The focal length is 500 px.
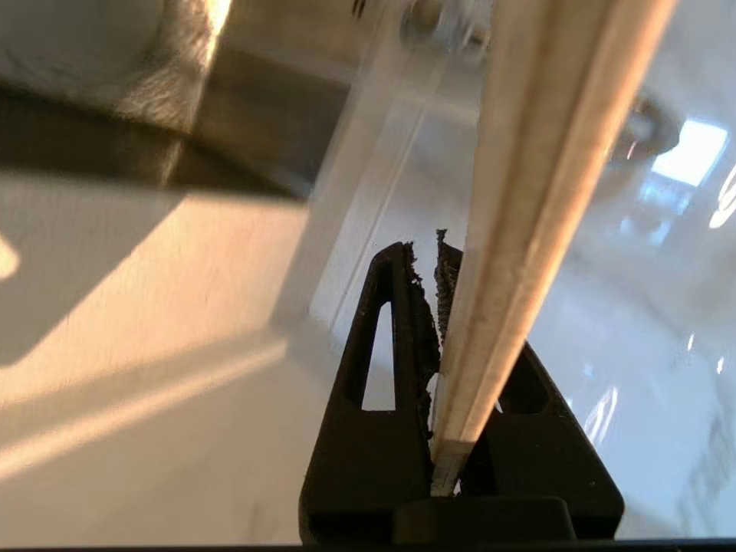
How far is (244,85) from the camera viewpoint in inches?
25.69

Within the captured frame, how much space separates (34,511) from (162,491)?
7.8 cm

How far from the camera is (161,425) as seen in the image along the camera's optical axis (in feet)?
1.36

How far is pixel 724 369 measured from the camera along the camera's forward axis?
584 mm

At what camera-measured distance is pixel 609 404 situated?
2.047 feet

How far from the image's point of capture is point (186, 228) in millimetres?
425

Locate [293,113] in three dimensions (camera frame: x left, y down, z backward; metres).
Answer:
(0.097, -0.212, -0.648)

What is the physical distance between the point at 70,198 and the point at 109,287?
0.08 meters

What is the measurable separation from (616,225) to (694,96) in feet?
0.55

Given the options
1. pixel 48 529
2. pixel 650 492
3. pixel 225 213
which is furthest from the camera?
pixel 650 492

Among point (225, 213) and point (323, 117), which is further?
point (323, 117)

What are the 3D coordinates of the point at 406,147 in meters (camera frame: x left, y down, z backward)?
(-0.056, -0.182, -0.703)

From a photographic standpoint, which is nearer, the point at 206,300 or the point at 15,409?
the point at 15,409

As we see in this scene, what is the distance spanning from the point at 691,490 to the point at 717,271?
0.905 ft

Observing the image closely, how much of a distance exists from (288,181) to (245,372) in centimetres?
25.5

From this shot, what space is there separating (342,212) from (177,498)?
1.520ft

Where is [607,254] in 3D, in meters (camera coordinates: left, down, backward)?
(-0.298, -0.027, -0.606)

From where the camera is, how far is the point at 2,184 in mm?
272

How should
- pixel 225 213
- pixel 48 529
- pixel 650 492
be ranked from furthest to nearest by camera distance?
1. pixel 650 492
2. pixel 225 213
3. pixel 48 529

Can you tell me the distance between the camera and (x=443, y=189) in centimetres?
69.3

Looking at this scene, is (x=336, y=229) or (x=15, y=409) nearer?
(x=15, y=409)

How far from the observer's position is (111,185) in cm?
33.6

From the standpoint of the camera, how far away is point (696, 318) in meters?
0.58
